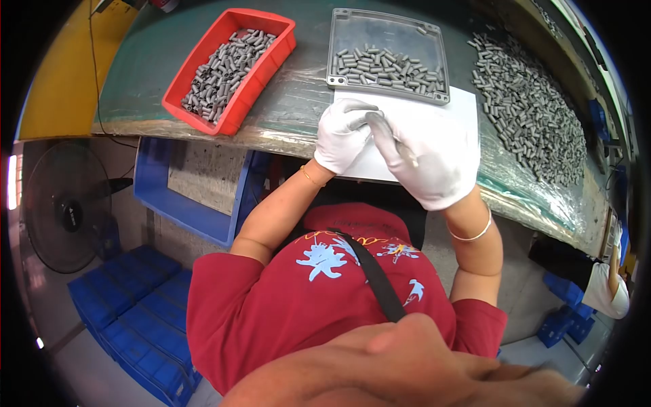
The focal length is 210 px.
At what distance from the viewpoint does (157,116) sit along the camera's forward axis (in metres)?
0.35

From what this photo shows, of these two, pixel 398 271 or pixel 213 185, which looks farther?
pixel 213 185

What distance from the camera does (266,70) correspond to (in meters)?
0.29

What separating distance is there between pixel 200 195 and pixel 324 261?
0.76 metres

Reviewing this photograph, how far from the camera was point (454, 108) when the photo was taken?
31.5 cm

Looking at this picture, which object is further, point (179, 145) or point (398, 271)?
point (179, 145)

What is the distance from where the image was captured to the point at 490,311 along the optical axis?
0.592ft

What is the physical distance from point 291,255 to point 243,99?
0.26 m

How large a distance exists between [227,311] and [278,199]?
19.4 cm

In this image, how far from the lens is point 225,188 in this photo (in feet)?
2.43

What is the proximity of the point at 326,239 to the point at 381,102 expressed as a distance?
0.839 ft

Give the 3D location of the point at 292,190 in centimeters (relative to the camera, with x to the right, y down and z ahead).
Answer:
(-5.4, -2.6, 32.3)

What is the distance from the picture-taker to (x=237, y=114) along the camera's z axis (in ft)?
1.01

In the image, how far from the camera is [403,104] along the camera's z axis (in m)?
0.32

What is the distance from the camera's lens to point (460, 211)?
17.3 centimetres

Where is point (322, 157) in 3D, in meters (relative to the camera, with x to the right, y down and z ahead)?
(-0.007, -0.071, 0.294)

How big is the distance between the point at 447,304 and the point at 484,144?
33.6 centimetres

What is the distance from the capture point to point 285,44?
0.906ft

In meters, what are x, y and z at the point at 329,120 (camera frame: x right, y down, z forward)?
(0.004, -0.115, 0.262)

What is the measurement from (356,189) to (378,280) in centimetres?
82.9
